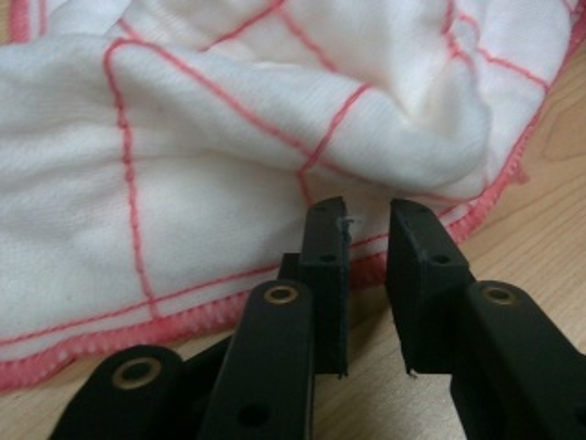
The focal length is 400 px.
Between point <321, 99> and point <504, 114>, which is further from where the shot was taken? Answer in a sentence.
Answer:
Point <504, 114> sits farther back.
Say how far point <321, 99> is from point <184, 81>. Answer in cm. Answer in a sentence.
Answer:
I get 3.2cm.
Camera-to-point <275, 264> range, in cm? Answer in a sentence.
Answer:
I'd say 10.1cm.
